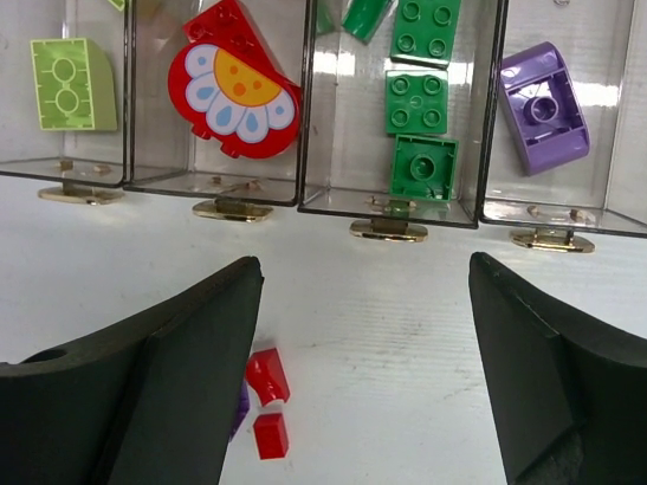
1. Depth-wise, which is further back, the red lego at column 269, row 428 or the purple lego at column 545, row 118?
(a) the purple lego
(b) the red lego
b
2. For a 1 cm opening, is the purple lego at column 545, row 118 narrow enough?
(a) Yes
(b) No
b
3. Before I go further, how long is the purple lego at column 545, row 118?
(a) 6.0 cm
(b) 10.6 cm
(c) 3.4 cm
(d) 18.9 cm
a
4. Jaw opening for the red lego at column 269, row 428?
(a) 1.9 cm
(b) 7.0 cm
(c) 3.7 cm
(d) 13.4 cm
a
5. Roughly how far is the red lego at column 269, row 428 from the green brick at column 72, row 68 in the actual scene?
(a) 43.7 cm
(b) 23.1 cm
b
